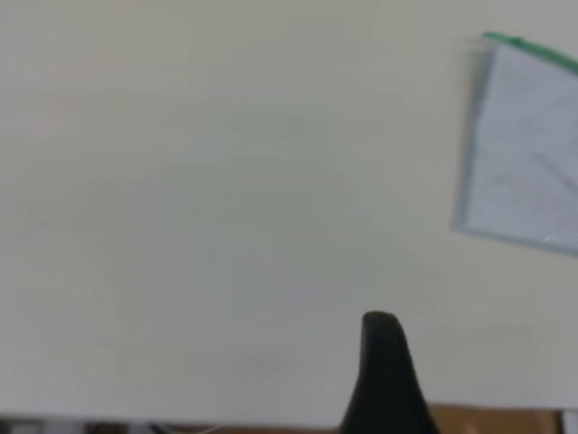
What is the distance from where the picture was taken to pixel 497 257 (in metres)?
0.528

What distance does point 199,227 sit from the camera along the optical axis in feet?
1.663

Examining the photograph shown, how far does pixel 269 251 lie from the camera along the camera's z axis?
0.506 metres

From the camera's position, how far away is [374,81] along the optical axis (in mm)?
585

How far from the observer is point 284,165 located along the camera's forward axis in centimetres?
54.0

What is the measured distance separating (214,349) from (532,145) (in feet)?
1.245

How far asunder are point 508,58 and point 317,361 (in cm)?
38.8

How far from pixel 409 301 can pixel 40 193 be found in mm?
348

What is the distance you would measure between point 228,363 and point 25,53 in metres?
0.367

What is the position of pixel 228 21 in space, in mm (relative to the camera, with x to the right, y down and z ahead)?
(-72, -216, 594)

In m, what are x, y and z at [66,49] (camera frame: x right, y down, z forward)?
(-0.229, -0.175, 0.561)

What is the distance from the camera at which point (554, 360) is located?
0.499 metres

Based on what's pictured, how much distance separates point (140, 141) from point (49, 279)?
0.152 m

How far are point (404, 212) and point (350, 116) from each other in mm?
115

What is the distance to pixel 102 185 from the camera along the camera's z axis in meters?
0.512

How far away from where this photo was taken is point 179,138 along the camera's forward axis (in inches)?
21.17

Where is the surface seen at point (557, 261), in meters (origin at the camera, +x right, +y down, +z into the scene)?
(0.251, 0.037, 0.534)

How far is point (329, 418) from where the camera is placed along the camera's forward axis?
18.08 inches
